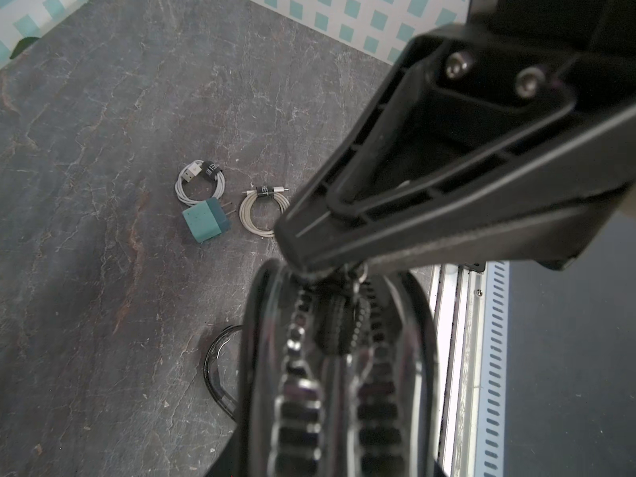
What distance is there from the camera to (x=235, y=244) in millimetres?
372

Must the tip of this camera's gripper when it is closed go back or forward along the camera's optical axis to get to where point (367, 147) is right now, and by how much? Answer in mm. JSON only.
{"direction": "back", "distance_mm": 27}

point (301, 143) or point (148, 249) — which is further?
point (301, 143)

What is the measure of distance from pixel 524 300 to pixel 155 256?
548mm

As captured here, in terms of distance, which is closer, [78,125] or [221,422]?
[221,422]

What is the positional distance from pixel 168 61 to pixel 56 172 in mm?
242

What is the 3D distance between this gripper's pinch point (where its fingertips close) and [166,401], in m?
0.290

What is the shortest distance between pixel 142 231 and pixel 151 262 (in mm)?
43

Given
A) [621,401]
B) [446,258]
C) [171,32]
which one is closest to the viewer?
[446,258]

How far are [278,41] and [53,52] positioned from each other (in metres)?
0.364

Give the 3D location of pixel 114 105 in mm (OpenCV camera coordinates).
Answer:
(-311, -191, 412)

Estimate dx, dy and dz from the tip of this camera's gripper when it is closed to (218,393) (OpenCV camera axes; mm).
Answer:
(-115, 117, 215)

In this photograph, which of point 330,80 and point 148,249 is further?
point 330,80

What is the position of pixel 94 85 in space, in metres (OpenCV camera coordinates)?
(-0.347, -0.223, 0.417)

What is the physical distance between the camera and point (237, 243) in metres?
0.373

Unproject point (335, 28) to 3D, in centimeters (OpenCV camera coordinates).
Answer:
(3.9, -43.7, 58.0)

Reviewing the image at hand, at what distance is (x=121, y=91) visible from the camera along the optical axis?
422 mm

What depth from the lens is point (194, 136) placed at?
0.418 metres

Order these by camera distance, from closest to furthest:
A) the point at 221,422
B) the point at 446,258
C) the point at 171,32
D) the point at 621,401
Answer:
the point at 446,258, the point at 221,422, the point at 621,401, the point at 171,32

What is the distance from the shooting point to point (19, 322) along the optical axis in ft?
0.994

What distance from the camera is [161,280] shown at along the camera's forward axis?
1.117 feet

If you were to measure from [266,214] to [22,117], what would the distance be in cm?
36.1

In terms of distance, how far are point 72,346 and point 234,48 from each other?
0.498 metres

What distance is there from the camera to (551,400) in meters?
0.372

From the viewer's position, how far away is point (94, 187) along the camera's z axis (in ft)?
1.198

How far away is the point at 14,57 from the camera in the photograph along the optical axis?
42.8 cm

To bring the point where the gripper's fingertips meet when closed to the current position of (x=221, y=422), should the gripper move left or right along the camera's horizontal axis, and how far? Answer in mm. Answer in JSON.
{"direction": "left", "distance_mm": 109}
